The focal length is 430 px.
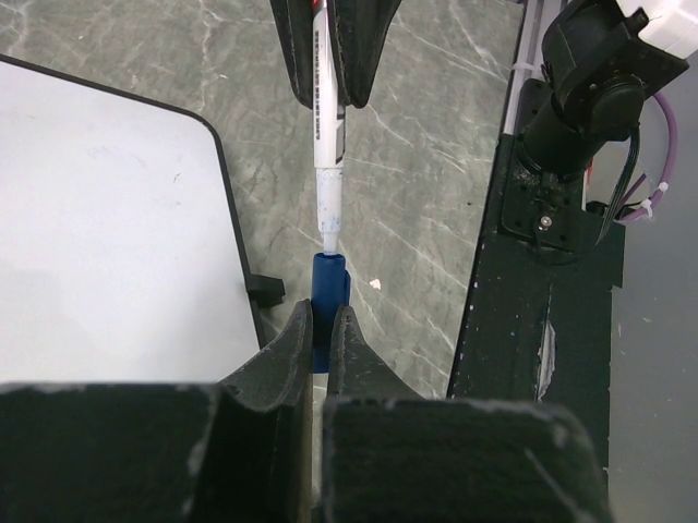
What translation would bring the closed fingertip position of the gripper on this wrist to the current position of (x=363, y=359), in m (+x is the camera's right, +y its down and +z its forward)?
(0.010, 0.003, -0.054)

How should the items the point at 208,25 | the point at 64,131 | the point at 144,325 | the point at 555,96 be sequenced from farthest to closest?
the point at 208,25 > the point at 555,96 > the point at 64,131 > the point at 144,325

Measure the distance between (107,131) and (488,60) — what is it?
39.4 cm

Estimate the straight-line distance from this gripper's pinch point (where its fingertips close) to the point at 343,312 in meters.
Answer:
0.018

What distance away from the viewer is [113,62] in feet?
1.373

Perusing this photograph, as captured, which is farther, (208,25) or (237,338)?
(208,25)

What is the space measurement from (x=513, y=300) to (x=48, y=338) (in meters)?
0.309

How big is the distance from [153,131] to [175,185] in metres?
0.049

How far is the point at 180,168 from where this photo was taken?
310 millimetres

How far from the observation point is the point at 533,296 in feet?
1.130

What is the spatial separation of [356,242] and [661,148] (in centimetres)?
34.0

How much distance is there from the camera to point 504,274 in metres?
0.352

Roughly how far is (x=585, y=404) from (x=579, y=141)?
20.9 cm

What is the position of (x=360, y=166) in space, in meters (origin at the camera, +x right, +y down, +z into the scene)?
(0.012, -0.090, 0.390)

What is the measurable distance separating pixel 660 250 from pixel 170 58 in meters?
0.500

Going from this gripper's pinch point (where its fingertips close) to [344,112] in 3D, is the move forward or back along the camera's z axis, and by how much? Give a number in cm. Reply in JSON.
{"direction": "back", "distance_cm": 1.8}

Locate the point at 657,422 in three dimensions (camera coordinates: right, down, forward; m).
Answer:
(0.227, 0.116, 0.310)

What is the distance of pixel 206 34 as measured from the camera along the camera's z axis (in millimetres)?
448

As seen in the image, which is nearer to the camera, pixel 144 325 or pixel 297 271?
pixel 144 325

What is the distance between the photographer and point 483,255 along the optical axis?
1.175 ft

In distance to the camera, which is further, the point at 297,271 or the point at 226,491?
the point at 297,271

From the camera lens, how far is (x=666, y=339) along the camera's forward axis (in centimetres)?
33.9

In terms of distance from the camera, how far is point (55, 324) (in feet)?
0.675

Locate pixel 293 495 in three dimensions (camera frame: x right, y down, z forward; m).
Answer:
(-0.009, 0.039, 0.071)

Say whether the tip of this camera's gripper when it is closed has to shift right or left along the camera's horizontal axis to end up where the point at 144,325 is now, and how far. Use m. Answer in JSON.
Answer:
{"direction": "left", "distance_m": 0.105}

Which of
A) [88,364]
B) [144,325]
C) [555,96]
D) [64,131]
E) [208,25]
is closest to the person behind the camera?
[88,364]

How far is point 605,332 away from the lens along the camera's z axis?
1.102 ft
